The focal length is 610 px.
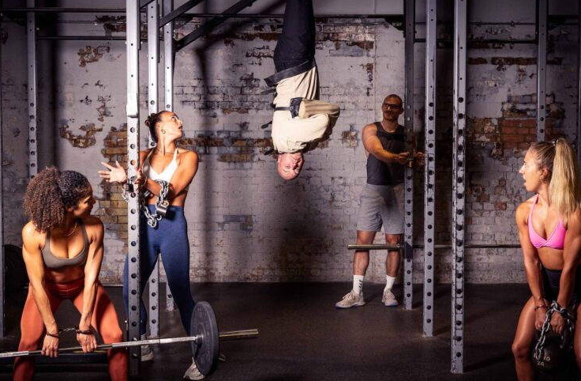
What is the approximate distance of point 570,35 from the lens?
241 inches

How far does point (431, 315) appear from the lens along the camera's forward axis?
4.28 meters

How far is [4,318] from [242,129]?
285 cm

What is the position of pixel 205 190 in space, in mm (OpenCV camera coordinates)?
(-856, 4, 6154)

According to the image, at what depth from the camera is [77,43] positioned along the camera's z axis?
604 cm

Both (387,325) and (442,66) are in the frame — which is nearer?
(387,325)

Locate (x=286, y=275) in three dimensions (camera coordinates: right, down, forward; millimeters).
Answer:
(-44, 863, 6203)

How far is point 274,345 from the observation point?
4151 millimetres

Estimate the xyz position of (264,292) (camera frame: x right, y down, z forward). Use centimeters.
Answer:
(-24, 96, 574)

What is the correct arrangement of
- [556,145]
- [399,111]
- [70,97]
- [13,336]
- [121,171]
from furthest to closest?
[70,97] → [399,111] → [13,336] → [121,171] → [556,145]

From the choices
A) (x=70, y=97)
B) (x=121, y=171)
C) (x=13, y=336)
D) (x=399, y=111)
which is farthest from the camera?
(x=70, y=97)

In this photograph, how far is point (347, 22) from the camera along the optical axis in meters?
6.07

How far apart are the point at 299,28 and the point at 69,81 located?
362cm

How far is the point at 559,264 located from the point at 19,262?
462 cm

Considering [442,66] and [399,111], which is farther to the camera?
[442,66]

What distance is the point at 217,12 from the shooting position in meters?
6.07

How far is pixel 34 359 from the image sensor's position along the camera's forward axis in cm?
285

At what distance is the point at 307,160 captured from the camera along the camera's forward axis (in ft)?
20.2

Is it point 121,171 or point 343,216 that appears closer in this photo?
point 121,171

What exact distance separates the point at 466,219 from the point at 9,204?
4.53m

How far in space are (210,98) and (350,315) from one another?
2.60m

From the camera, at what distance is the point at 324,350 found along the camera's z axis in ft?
13.2

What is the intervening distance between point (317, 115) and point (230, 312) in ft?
7.64
